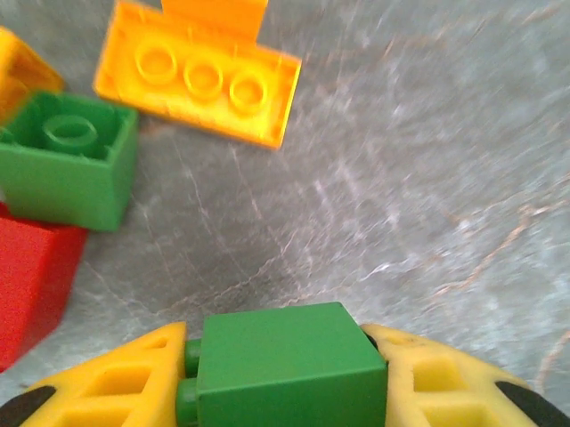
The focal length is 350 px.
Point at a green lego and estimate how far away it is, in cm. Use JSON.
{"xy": [294, 369], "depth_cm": 6.8}
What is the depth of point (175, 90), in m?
0.118
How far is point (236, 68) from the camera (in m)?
0.121
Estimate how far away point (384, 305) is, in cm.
15.0
